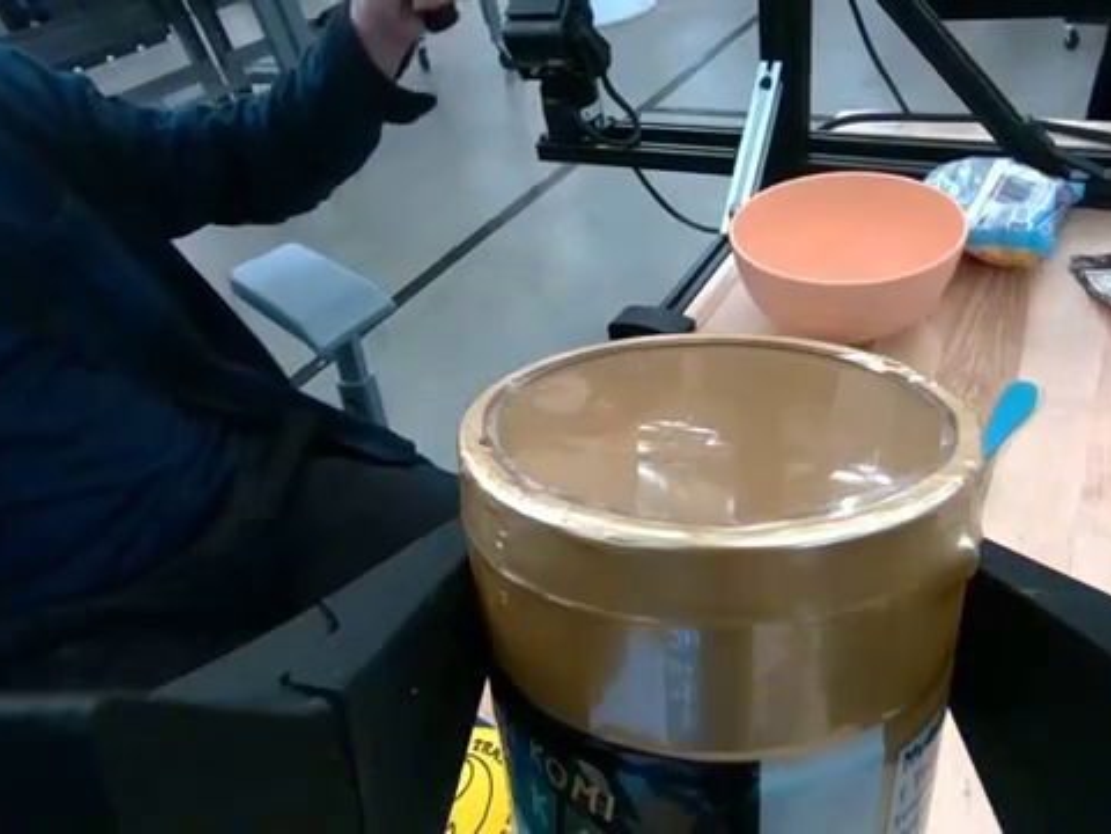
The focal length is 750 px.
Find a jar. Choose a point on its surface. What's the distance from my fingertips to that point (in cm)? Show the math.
Where the fingertips would meet: at (714, 548), depth: about 10.9 cm
Jar: at (716, 580), depth: about 6.3 cm
Ahead = object depth - fingertip depth = 6.3 - 10.9 = -4.6 cm
Right of the fingertips: about -0.4 cm
Down from the fingertips: about -0.5 cm
Distance = sqrt(ahead^2 + right^2 + down^2) = sqrt((-4.6)^2 + (-0.4)^2 + (-0.5)^2) = 4.6 cm
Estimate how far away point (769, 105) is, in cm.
64.2
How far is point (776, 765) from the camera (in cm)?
7.0
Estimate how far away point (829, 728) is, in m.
0.070
